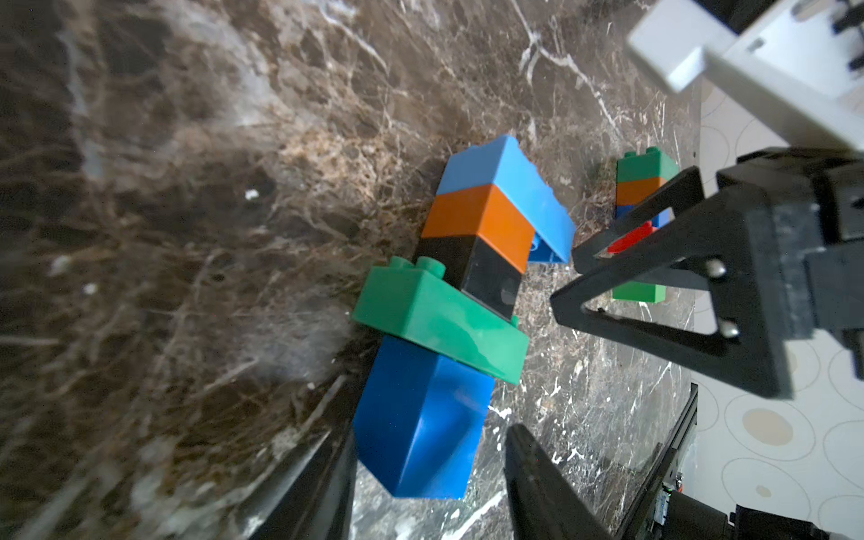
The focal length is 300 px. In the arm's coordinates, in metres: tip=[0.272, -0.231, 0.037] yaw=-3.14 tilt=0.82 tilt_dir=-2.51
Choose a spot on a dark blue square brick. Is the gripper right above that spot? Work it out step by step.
Dark blue square brick: at (416, 397)
Where the gripper would land: (428, 441)
Offset right in the picture ≈ -0.005 m
Offset up in the picture ≈ 0.014 m
Picture right, in the arm's axes = (cos(yaw), sin(yaw)) = (cos(-3.14), sin(-3.14)) = (-1.000, -0.002)
Picture up, in the arm's axes = (-sin(yaw), cos(yaw)) = (0.002, -1.000)
Move = offset right · picture right + offset up · picture up = -0.005 · (-1.000, -0.002) + 0.014 · (0.002, -1.000) = (0.005, -0.014) m
Goal = tip + move = (0.272, -0.231) + (0.005, -0.014) = (0.277, -0.245) m
Distance to move = √(0.005² + (-0.014)²) = 0.015 m
Lined up (within 0.02 m)? 0.015 < 0.02, so yes
